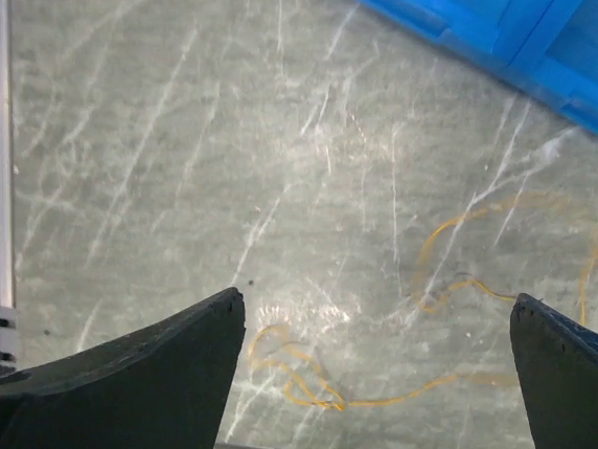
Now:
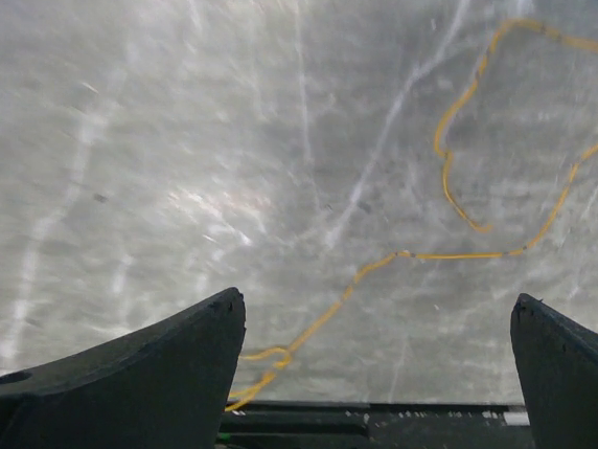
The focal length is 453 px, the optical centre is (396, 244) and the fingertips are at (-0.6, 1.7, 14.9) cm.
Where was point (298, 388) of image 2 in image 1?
out of view
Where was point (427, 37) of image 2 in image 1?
[482, 175]
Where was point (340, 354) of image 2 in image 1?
[412, 420]
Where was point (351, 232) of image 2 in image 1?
[425, 315]
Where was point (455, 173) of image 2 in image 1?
[505, 272]
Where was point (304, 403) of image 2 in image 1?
out of view
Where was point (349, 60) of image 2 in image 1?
[428, 191]
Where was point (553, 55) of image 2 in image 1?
[576, 186]
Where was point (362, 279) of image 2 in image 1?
[432, 355]
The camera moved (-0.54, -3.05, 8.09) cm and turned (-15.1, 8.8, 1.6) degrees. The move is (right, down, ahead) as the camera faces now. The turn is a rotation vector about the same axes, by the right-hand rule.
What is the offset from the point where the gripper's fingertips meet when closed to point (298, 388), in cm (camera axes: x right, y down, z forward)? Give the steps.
Same point in image 1: out of view, so can't triangulate
Depth ~ 30.6 cm
Right of the camera = (x - centre x) * depth / focal length = (298 - 396) * 30.6 / 453 = -6.6 cm
Down from the camera = (y - centre y) * depth / focal length = (388 - 244) * 30.6 / 453 = 9.7 cm
Offset = (right, down, depth) - fingertips = (-6.6, 9.7, 30.6) - (-0.6, 1.7, 14.9) = (-6.0, 8.0, 15.7) cm
Between the fingers? no
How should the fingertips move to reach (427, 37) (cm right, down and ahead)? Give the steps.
Same point in image 1: (482, 175)
Lens distortion: small
Corrected for the turn = (482, 175) rotated by (15.1, -8.8, -1.6) degrees = (411, 45)
Disparity in x = 411 - 427 = -16 px
Pixels from centre = 411 - 396 = 15 px
Depth = (focal length * move right - pixels from centre * move ahead) / disparity = (453 * (-0.54) - 15 * 8.09) / (-16) = (-244.62 - 121.35) / (-16) = -365.97 / (-16) = 22.9 cm
Right of the camera = (x - centre x) * depth / focal length = (427 - 396) * 22.9 / 453 = 1.6 cm
Down from the camera = (y - centre y) * depth / focal length = (37 - 244) * 22.9 / 453 = -10.5 cm
Offset = (right, down, depth) - fingertips = (1.6, -10.5, 22.9) - (-0.6, 1.7, 14.9) = (2.2, -12.2, 8.0) cm
Between the fingers? no
